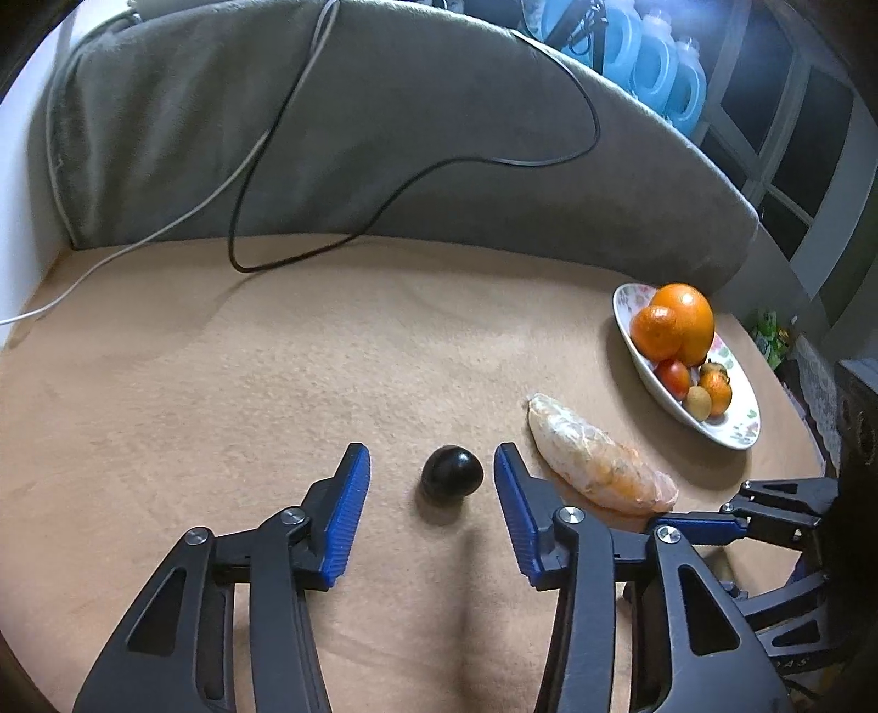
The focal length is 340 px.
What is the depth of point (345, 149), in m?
0.196
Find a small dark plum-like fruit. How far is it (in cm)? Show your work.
Position in the image: (452, 474)
Endpoints: (421, 491), (477, 457)
Size in pixels = √((477 - 421)² + (491 - 457)²) = 66 px
True size ≈ 2.6 cm
Distance from the camera = focal length · true size / size in pixels = 340 · 2.6 / 66 = 13.4 cm
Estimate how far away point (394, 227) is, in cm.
25.3
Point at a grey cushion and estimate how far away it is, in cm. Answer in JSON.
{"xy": [384, 137], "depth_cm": 19.5}
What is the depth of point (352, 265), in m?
0.221
